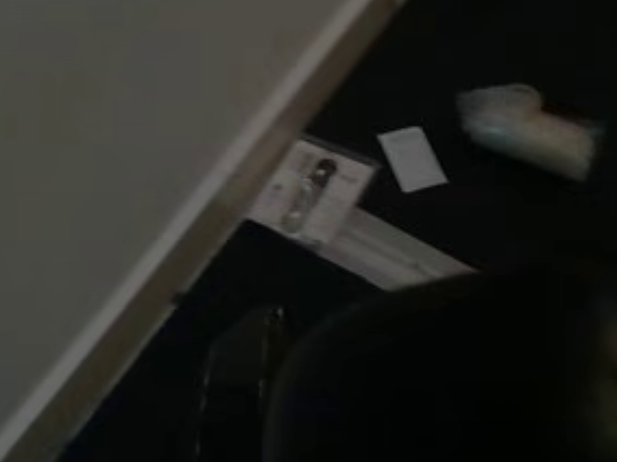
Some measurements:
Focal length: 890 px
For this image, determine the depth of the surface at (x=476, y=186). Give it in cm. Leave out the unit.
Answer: 90.8
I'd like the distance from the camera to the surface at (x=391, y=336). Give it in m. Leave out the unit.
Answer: 0.065
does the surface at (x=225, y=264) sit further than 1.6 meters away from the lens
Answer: No.
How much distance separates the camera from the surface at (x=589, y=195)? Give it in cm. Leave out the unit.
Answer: 89.8
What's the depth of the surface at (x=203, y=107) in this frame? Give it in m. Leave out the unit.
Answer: 0.740
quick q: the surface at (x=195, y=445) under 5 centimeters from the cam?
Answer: No.
